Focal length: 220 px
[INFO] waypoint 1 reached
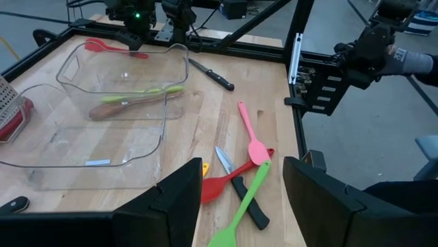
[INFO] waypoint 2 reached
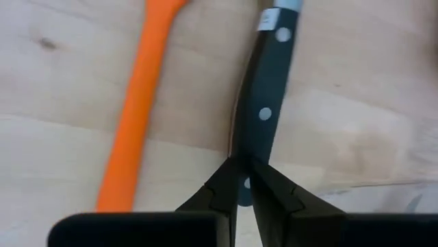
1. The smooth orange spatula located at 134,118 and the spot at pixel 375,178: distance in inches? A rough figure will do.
6 inches
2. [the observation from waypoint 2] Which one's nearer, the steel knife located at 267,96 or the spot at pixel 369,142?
the steel knife located at 267,96
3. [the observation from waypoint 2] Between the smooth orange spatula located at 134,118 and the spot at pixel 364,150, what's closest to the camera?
the smooth orange spatula located at 134,118
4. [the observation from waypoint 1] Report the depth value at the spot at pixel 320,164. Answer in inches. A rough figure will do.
15 inches
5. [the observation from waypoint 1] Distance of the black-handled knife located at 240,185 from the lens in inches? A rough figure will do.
16 inches
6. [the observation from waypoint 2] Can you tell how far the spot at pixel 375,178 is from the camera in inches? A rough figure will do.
6 inches
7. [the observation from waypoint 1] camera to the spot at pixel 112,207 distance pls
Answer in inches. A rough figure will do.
14 inches
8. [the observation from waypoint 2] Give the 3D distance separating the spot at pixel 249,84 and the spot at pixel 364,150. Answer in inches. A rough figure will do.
4 inches
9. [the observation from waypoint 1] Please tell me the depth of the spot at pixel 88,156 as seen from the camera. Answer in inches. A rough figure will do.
17 inches
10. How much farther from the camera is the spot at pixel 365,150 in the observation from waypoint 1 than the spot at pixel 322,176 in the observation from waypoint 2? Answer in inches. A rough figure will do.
58 inches
